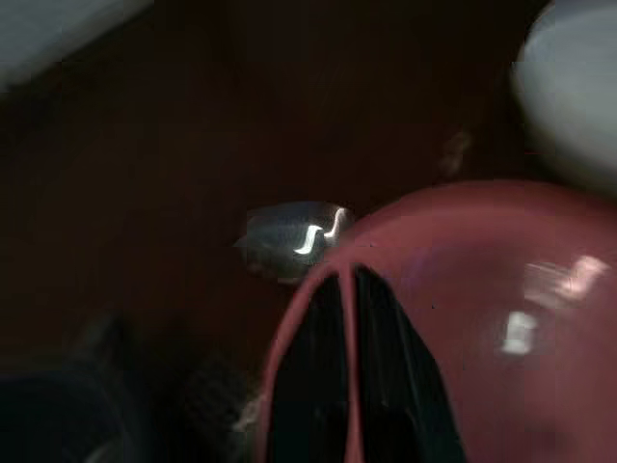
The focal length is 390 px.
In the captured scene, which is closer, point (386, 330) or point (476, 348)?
point (386, 330)

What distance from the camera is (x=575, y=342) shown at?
157 millimetres

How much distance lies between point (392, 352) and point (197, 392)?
15.6 centimetres

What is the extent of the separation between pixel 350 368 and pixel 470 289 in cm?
11.5

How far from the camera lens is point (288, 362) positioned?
0.251 ft

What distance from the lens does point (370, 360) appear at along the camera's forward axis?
7.4 cm

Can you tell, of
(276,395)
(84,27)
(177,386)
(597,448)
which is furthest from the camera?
(84,27)

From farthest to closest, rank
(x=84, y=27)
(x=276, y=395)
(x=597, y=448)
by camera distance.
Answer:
(x=84, y=27)
(x=597, y=448)
(x=276, y=395)

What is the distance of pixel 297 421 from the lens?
6.6 cm

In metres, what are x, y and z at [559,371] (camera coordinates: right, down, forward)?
(0.097, 0.055, 0.154)

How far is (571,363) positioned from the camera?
155mm

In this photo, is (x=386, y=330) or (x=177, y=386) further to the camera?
(x=177, y=386)

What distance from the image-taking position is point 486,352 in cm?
16.5

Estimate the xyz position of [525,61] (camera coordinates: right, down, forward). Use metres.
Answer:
(0.135, -0.108, 0.250)

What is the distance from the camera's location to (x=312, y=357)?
0.249ft

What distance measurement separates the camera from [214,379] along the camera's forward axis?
201mm

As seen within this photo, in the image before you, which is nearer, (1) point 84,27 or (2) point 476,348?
(2) point 476,348

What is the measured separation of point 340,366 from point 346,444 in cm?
1.3

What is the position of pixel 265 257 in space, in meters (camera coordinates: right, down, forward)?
(-0.028, 0.015, 0.232)

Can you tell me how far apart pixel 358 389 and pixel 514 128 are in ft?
0.79

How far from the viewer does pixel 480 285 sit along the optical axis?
0.17 metres

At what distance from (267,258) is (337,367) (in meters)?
0.16

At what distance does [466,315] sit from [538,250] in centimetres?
4.2
